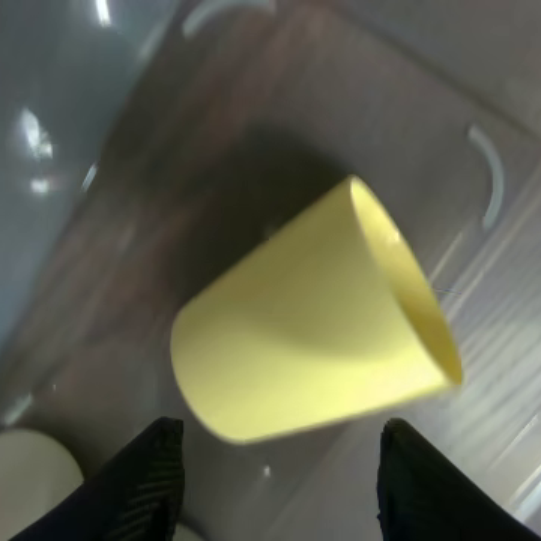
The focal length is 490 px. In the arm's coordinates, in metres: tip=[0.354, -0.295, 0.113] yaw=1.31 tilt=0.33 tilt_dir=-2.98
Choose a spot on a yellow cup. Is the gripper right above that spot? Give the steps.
Yellow cup: at (314, 344)
Going straight down, the gripper lands at: (292, 361)
Offset right in the image ≈ 0.007 m
Offset up in the image ≈ 0.006 m
Image right, in the arm's axes = (cos(yaw), sin(yaw)) = (cos(1.31), sin(1.31)) = (0.258, 0.966)
Image up, in the arm's axes = (-sin(yaw), cos(yaw)) = (-0.966, 0.258)
Move = offset right × image right + offset up × image up = 0.007 × (0.258, 0.966) + 0.006 × (-0.966, 0.258) = (-0.004, 0.008) m
Target = tip + move = (0.354, -0.295) + (-0.004, 0.008) = (0.350, -0.287) m
Distance to move = √((-0.004)² + 0.008²) = 0.009 m
Lined up (within 0.02 m)? 0.009 < 0.02, so yes
